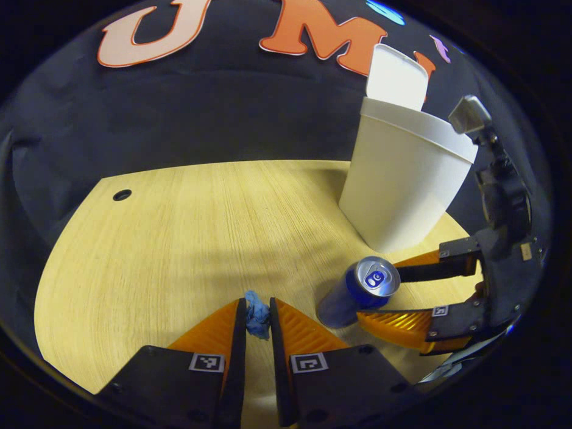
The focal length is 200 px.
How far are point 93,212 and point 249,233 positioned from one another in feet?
1.368

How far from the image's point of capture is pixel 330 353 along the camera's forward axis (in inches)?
2.48

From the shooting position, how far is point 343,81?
1.378 feet

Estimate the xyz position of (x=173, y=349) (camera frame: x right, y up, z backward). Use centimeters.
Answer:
(-5.0, -7.3, -6.0)

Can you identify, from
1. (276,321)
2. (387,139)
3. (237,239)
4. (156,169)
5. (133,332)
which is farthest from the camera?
(156,169)

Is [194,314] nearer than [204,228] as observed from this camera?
Yes

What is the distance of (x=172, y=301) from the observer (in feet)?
0.741

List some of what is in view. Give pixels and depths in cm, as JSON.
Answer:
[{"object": "small blue crumpled paper", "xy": [256, 315], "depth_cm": 11.8}, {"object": "pale wooden counter", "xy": [173, 239], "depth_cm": 31.9}, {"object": "blue pop can", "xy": [359, 291], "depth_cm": 17.3}, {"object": "white garbage bin", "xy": [405, 178], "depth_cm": 26.0}]

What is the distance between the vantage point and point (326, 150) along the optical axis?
0.618 metres

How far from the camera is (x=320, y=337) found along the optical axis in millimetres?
84

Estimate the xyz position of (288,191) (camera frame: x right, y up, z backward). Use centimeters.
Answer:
(0.7, 6.9, -50.0)

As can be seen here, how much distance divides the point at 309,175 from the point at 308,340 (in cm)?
53.2

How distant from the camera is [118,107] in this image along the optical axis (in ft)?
0.871

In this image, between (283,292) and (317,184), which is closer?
(283,292)

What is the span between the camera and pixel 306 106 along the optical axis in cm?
47.1

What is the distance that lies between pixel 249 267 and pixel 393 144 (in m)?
0.328

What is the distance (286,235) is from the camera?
0.379 m

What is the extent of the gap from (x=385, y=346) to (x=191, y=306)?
31.0cm
